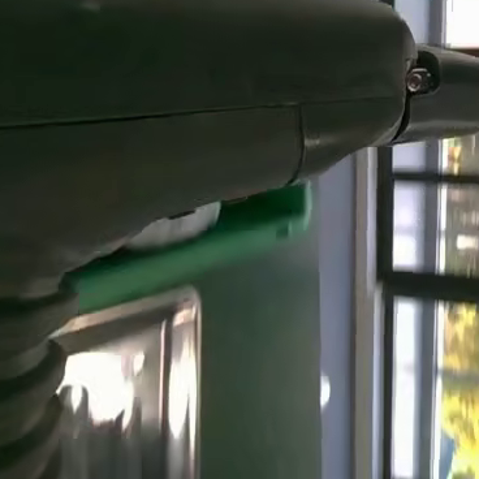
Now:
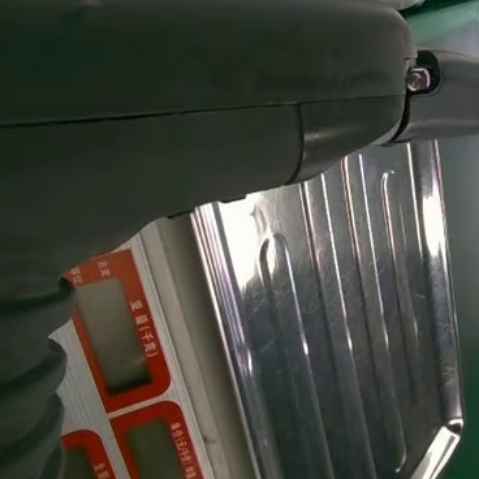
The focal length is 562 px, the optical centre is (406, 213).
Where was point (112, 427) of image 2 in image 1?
out of view
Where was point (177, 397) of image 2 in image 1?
out of view
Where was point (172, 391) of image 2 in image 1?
out of view
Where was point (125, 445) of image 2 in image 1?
out of view
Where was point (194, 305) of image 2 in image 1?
out of view
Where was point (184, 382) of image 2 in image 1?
out of view
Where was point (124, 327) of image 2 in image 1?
out of view
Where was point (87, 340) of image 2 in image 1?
out of view
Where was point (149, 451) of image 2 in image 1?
out of view
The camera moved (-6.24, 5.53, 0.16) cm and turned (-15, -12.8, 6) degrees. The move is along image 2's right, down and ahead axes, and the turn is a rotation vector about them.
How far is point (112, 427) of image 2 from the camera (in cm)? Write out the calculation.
Match in image 1: out of view, so can't triangulate
Depth by eye ≈ 23.0 cm
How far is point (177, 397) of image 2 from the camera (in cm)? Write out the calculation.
Match in image 1: out of view, so can't triangulate
Depth by eye ≈ 24.0 cm
